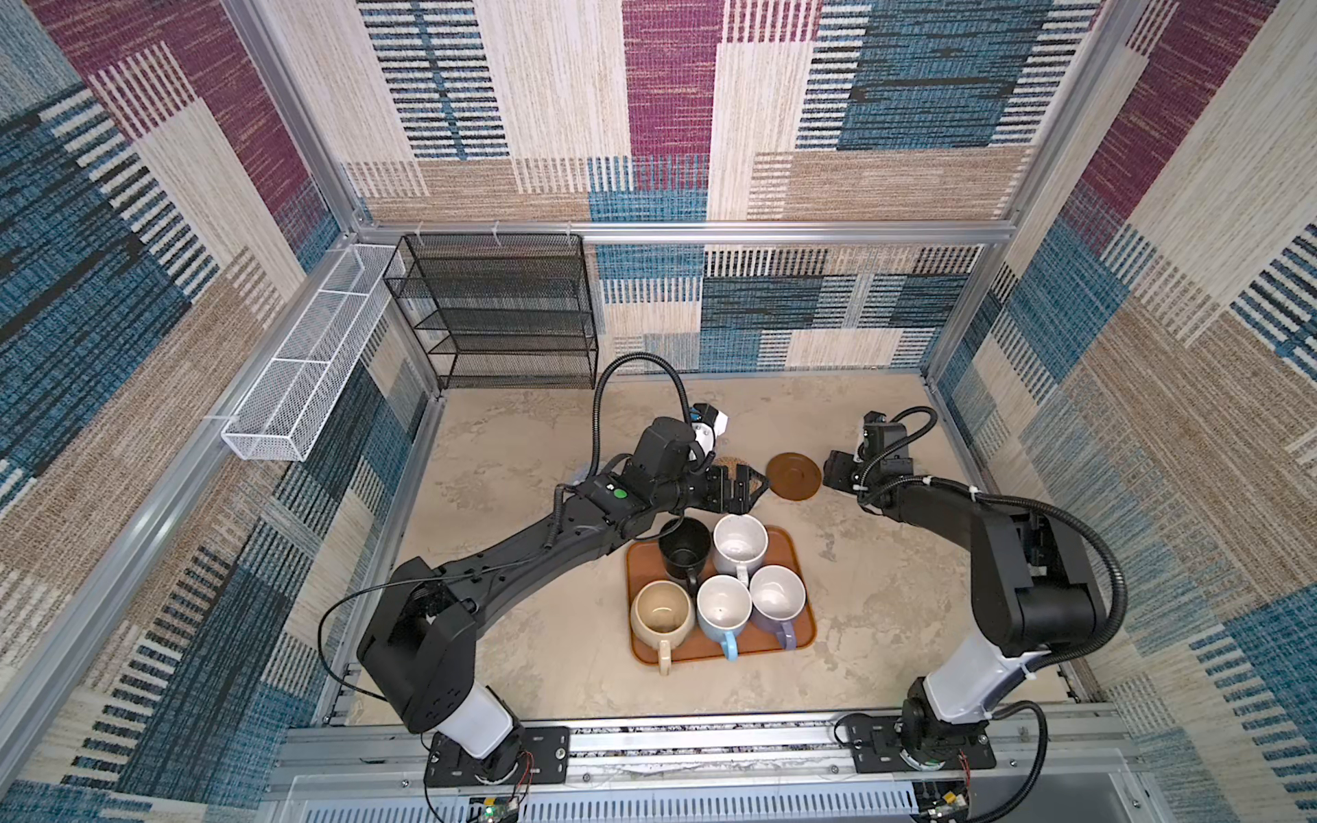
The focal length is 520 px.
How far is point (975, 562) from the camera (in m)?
0.53
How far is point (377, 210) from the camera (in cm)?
93.3
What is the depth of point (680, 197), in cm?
92.8
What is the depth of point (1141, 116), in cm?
71.1
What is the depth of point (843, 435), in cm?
111.7
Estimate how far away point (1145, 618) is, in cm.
72.5
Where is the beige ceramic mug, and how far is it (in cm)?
(663, 612), 86.6 cm
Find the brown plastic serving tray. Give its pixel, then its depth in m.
(695, 597), 0.788 m
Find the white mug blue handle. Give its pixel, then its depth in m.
(724, 601), 0.833 m
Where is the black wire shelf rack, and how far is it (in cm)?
(489, 311), 111.5 cm
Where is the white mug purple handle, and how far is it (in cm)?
(778, 593), 86.6 cm
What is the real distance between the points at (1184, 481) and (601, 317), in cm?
98.2
